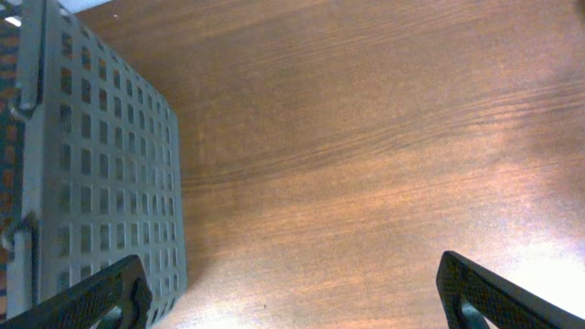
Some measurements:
1. How far away is the grey basket at <102, 179> from the hand's fingertips?
27.8 centimetres
